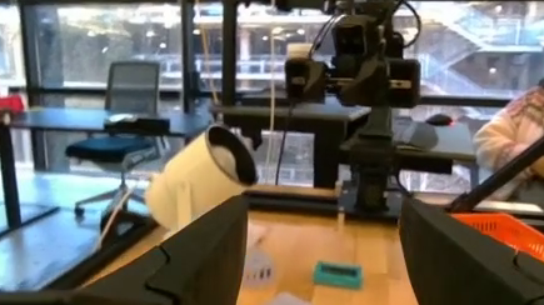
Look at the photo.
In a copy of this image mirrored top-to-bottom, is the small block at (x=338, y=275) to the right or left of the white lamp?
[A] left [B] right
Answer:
[B] right
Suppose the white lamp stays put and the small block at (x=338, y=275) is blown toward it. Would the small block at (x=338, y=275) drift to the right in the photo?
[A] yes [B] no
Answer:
[B] no
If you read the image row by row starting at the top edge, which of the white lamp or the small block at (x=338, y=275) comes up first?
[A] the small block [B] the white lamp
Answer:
[B] the white lamp
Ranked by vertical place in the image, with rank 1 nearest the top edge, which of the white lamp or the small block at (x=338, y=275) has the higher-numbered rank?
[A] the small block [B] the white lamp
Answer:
[A] the small block
